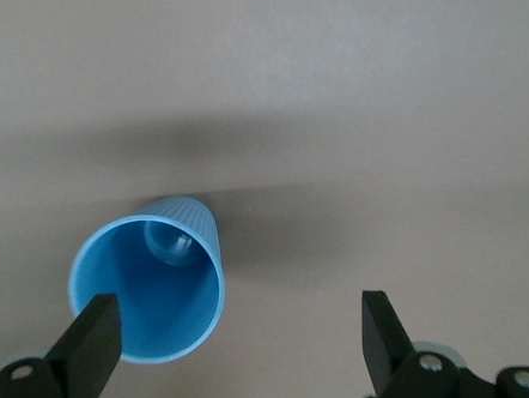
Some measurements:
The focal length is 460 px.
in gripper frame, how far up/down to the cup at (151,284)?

The gripper should go 6.2 centimeters down.

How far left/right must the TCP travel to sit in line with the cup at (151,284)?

Probably 7.2 centimeters left.

